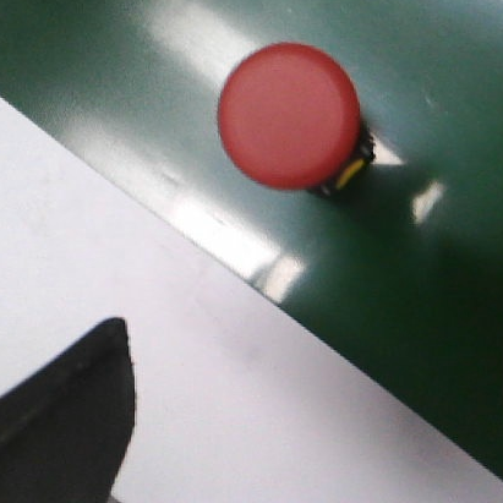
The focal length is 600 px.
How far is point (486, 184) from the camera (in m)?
0.223
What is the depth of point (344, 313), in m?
0.229
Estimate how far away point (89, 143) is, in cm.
24.1
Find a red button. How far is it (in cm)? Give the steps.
Position in the image: (289, 116)
Endpoints: (289, 43), (289, 189)
Apparent size = 189 - 43 = 146 px
True size: about 3.4 cm
Distance from the camera = focal length * true size / apparent size = 600 * 3.4 / 146 = 14.0 cm
